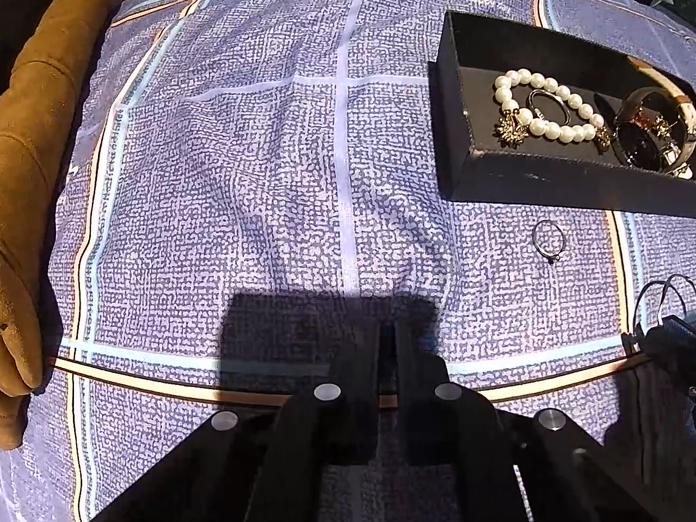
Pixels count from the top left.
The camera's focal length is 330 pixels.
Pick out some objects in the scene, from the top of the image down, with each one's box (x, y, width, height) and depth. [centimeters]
white pearl bracelet: [494, 69, 110, 77]; 16.3 cm
bangle bracelet: [614, 87, 78, 92]; 16.5 cm

